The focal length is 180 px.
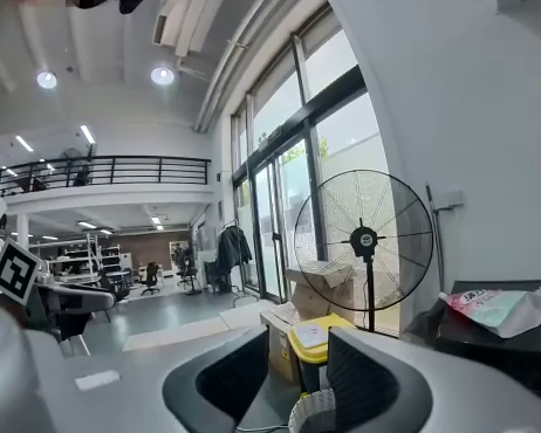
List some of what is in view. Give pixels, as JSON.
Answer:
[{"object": "basket", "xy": [309, 425]}]

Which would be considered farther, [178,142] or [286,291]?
[178,142]

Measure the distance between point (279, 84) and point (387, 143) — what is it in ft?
8.341

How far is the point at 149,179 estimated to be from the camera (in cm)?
426.3

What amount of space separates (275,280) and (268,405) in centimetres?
204.2

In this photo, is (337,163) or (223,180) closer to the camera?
(337,163)

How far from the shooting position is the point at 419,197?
2.783ft

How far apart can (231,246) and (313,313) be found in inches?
87.10

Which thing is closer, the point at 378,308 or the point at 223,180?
the point at 378,308

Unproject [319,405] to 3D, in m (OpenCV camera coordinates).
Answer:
(0.195, 0.862, 0.525)

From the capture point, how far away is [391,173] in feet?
3.307

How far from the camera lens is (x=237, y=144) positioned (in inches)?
170.29

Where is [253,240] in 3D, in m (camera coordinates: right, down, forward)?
(-0.328, 0.450, 3.366)

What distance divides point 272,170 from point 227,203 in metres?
1.756

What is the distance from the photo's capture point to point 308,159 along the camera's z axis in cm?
207.8

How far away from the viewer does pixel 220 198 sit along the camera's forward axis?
4.279 metres

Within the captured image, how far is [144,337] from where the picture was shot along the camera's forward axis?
5.939 feet

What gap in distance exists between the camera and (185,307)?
306.2 centimetres
